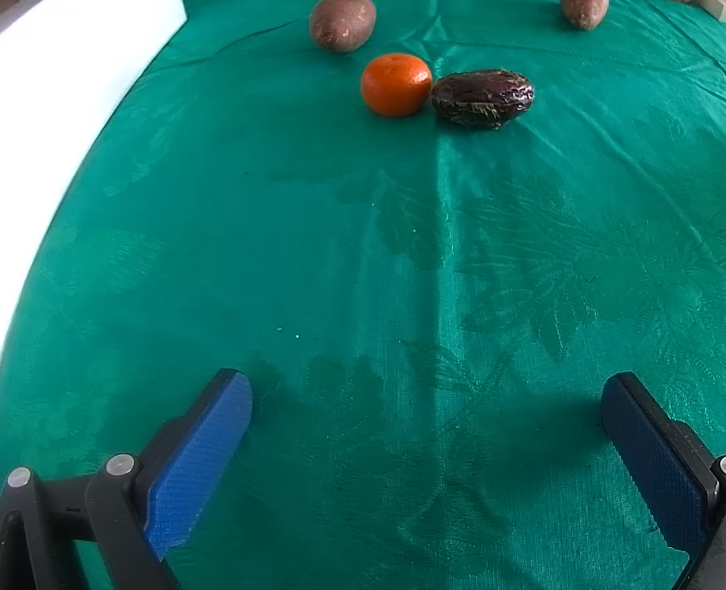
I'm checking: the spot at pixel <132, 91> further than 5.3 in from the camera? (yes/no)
yes

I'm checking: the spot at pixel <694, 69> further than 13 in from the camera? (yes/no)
no

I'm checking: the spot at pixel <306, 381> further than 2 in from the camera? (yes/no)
yes

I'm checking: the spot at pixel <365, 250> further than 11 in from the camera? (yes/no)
no

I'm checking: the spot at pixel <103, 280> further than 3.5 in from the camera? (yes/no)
yes

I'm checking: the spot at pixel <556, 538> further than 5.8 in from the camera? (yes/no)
no

